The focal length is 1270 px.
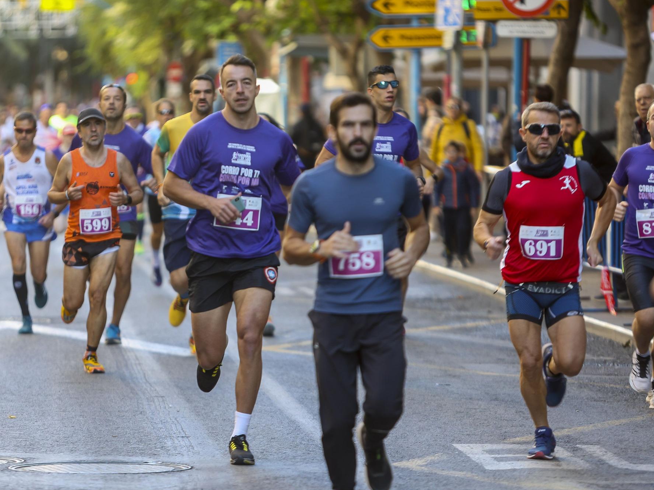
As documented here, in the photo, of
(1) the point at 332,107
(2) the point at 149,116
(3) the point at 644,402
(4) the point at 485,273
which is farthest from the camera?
(2) the point at 149,116

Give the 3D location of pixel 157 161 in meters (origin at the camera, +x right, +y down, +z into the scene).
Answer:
(-1.33, -0.66, 9.91)

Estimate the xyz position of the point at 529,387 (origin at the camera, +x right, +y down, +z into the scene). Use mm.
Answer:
(1064, 752, 6667)

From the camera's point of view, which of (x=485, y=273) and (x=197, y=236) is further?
(x=485, y=273)

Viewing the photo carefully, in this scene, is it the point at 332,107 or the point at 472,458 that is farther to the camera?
the point at 472,458

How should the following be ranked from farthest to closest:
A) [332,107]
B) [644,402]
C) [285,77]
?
[285,77] > [644,402] > [332,107]

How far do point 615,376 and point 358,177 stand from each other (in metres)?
4.47

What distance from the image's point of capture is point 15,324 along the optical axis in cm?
1168

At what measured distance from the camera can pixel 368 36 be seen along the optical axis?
1787cm

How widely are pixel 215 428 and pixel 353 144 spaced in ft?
8.68

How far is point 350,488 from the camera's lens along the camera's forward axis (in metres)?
5.44

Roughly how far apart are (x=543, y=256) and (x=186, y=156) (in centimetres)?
197

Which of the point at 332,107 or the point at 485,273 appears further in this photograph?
the point at 485,273

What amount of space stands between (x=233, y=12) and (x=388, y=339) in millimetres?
25540

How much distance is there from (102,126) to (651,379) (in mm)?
4362

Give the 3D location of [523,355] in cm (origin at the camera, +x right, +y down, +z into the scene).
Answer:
(103, 58, 663)

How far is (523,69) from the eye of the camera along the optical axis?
15.4 metres

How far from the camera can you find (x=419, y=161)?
956 cm

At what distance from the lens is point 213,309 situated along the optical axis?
6.84 metres

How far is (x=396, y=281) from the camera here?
553cm

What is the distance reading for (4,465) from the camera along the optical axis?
6367mm

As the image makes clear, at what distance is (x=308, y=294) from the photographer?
46.2 ft

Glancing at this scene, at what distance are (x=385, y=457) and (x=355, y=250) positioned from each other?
0.94 meters
